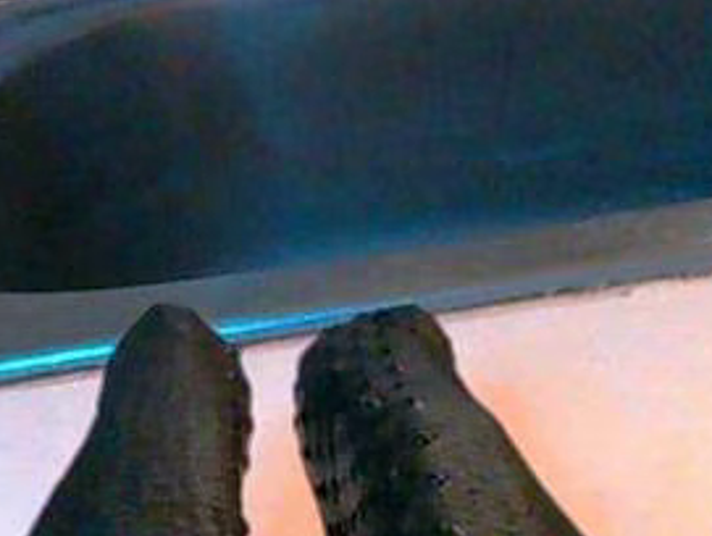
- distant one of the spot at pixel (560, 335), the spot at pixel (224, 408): The spot at pixel (560, 335)
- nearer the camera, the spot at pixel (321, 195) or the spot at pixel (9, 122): The spot at pixel (9, 122)
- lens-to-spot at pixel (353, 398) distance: 9 centimetres
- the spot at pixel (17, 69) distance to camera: 44 centimetres
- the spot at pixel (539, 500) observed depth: 8 centimetres
